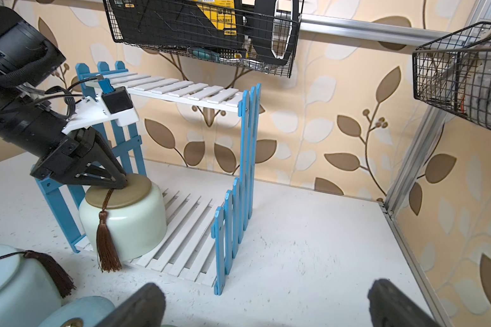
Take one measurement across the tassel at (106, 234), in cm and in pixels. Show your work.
Actual size ≈ 11.1 cm
Edge pixels: (103, 203), (110, 271)
Size in the image = √((110 − 103)² + (271 − 203)²) = 68 px
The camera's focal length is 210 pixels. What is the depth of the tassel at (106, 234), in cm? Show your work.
Distance from the camera = focal length × actual size ÷ size in the image = 210 × 11.1 ÷ 68 = 34.3 cm
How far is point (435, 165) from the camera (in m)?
0.519
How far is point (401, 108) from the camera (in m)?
0.552
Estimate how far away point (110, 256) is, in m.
0.346
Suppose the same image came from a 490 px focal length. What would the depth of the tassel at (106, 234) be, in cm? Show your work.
Distance from the camera = focal length × actual size ÷ size in the image = 490 × 11.1 ÷ 68 = 80.0 cm
